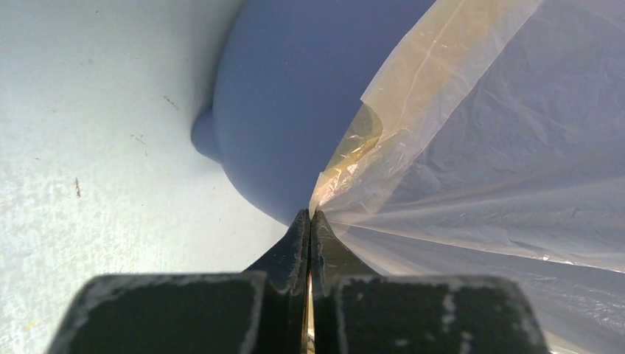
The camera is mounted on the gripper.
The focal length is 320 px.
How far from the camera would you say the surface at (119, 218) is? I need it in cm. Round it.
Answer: 18
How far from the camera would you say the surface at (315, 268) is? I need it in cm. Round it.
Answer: 8
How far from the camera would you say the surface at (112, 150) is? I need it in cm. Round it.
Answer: 16
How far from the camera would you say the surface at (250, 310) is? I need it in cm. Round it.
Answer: 3
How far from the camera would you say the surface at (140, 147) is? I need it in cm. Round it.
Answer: 18
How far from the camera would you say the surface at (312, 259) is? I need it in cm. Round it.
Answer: 9
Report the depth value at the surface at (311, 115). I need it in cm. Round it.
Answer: 17
